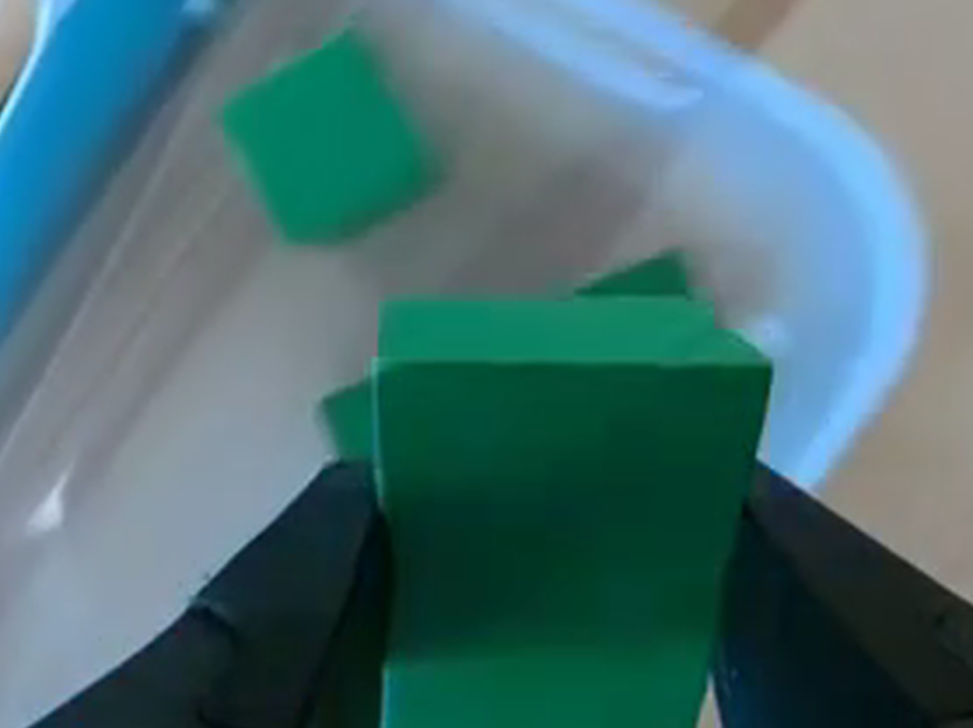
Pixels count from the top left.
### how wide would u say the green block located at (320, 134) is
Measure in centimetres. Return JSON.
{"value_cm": 3.2}

